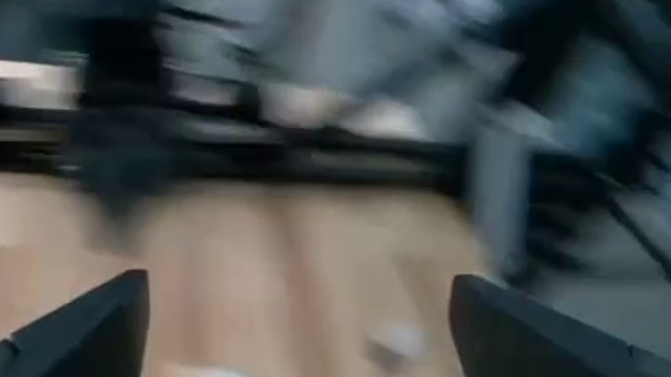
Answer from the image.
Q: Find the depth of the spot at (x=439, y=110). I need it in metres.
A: Close to 0.643 m.
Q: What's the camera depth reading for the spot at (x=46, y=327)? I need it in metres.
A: Approximately 0.072 m.
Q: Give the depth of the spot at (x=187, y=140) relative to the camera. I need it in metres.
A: 0.539 m or so.
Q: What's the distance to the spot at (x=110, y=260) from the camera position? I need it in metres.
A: 0.433 m from the camera.
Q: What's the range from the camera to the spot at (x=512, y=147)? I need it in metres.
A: It's roughly 0.586 m from the lens.
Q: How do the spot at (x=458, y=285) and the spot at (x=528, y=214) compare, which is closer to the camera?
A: Pretty sure it's the spot at (x=458, y=285).
